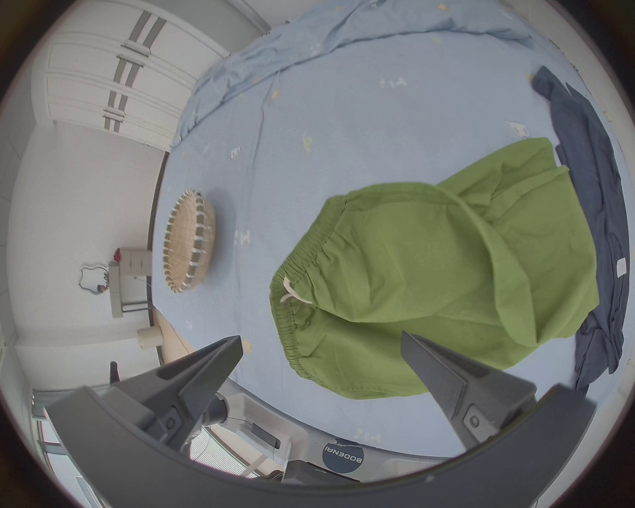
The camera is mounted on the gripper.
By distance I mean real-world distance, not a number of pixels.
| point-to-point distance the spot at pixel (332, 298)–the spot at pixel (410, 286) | 0.088 meters |
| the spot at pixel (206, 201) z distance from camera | 0.355 meters |
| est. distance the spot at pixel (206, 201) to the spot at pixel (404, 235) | 0.415 meters |
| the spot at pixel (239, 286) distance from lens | 0.354 meters |
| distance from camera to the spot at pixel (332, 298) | 0.200 meters |
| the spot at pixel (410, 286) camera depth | 0.160 meters |
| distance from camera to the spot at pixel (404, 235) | 0.179 meters |
